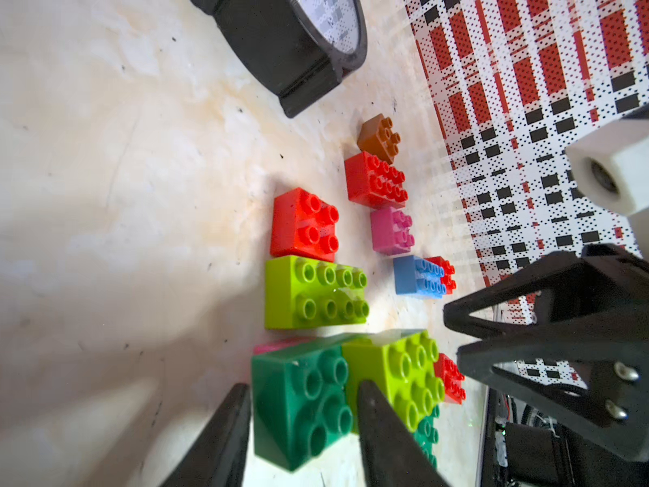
viewer distance to pixel (48, 164) = 7.7 centimetres
viewer distance to pixel (106, 384) = 8.1 centimetres
viewer distance to pixel (496, 138) = 53.6 centimetres
